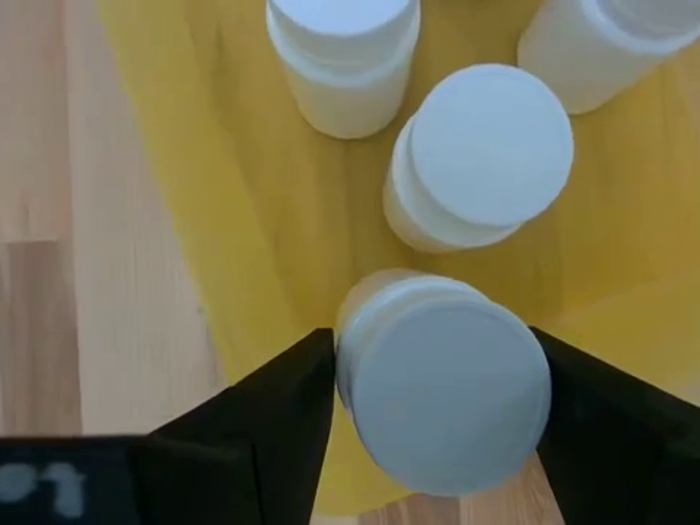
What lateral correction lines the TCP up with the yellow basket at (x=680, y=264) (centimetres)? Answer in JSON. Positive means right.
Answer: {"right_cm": 10}
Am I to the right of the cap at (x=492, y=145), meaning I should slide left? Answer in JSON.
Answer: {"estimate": false}
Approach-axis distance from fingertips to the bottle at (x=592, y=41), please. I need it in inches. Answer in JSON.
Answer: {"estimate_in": 2}
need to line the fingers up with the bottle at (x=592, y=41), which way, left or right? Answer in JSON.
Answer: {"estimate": "right"}
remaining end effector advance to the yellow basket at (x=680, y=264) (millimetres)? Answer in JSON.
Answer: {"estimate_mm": 72}
